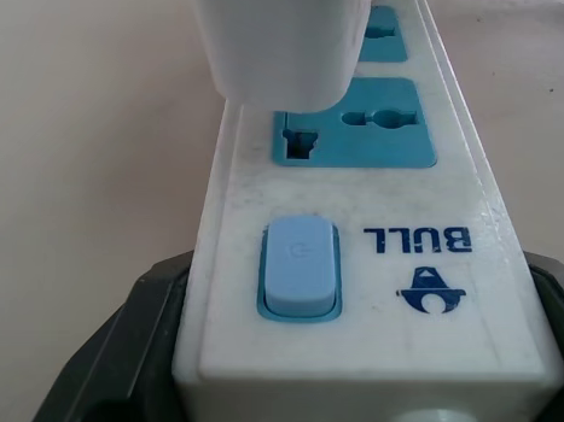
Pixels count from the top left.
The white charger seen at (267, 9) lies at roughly 2.6 inches from the camera.
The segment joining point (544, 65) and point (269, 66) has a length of 6.3 inches.
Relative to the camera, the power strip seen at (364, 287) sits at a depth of 2.9 inches.
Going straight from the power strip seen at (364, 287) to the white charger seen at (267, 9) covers 1.7 inches.
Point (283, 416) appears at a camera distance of 2.9 inches.
